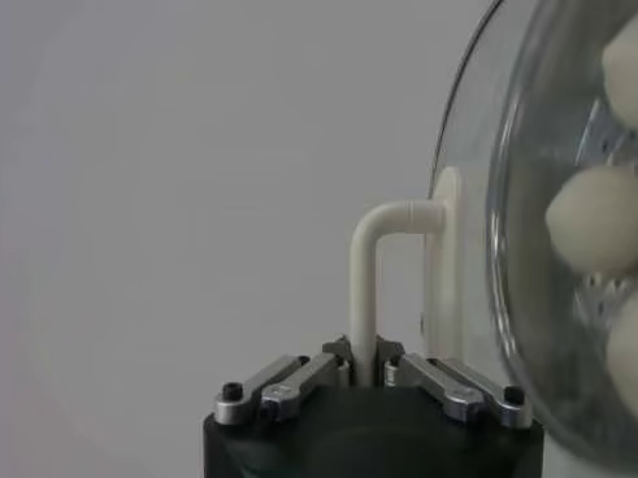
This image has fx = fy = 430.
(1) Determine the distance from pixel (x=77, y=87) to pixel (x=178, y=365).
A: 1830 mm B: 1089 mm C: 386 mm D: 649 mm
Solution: C
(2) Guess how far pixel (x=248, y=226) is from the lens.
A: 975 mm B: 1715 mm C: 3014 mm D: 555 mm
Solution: D
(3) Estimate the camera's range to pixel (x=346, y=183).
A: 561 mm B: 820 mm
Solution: A
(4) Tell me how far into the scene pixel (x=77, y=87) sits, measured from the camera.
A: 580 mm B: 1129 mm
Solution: A
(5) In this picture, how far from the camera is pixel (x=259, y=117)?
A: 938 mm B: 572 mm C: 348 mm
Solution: B
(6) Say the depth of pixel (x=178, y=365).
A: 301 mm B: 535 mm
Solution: B
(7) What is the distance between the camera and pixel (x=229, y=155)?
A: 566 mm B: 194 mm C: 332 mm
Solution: A
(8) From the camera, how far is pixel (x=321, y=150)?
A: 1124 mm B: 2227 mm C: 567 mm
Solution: C
